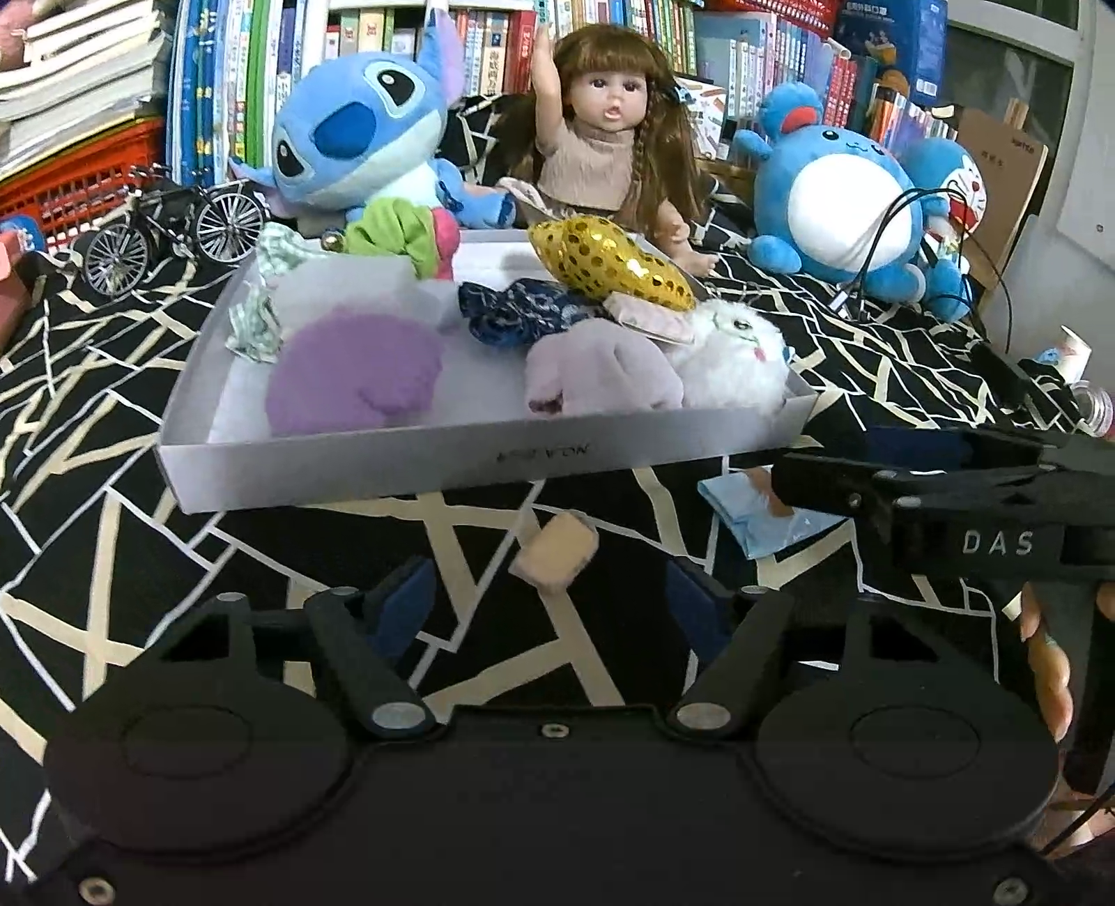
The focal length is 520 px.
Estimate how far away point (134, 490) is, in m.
0.17
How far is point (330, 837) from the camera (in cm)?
3.6
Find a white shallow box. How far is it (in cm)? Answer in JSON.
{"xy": [488, 464], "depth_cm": 20.4}
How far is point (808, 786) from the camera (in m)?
0.04
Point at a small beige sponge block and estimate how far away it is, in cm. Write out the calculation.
Position in the image: (554, 558)
Edges: (536, 536), (580, 572)
Size in pixels = sqrt((580 - 536)^2 + (572 - 536)^2) = 57 px
Actual size ≈ 2.0 cm
Distance = focal length * actual size / size in pixels = 520 * 2.0 / 57 = 18.2 cm
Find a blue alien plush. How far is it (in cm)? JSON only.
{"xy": [362, 140], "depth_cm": 31.2}
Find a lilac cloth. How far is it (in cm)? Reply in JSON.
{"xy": [599, 373], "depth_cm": 21.7}
